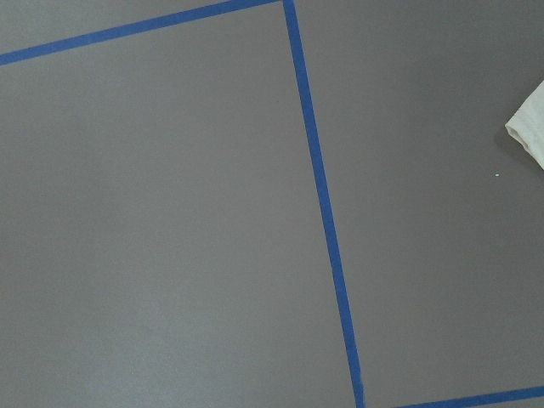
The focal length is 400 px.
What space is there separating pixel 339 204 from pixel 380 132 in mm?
75

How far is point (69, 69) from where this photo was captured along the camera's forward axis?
0.37 m

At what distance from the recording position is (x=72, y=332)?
15.41 inches

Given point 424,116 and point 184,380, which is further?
point 184,380

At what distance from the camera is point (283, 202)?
367 mm

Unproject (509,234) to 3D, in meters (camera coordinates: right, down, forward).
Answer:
(0.213, 0.025, 0.355)

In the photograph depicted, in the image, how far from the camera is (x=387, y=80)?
35.4 cm

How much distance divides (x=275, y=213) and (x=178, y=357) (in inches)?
6.70

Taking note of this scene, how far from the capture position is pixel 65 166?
0.38 m

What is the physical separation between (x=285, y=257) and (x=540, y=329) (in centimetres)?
24.1

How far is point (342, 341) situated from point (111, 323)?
0.22m

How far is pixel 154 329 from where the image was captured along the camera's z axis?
0.39 meters

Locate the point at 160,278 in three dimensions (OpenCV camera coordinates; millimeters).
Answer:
(-108, 69, 381)

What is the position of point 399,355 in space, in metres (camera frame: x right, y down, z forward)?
(0.118, 0.140, 0.370)

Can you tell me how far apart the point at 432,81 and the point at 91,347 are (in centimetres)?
41.0

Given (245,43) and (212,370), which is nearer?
(245,43)

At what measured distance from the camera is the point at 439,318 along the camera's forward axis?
36.5cm

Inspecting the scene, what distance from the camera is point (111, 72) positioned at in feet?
1.22

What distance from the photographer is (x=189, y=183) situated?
14.66 inches

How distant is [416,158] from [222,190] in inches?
7.06
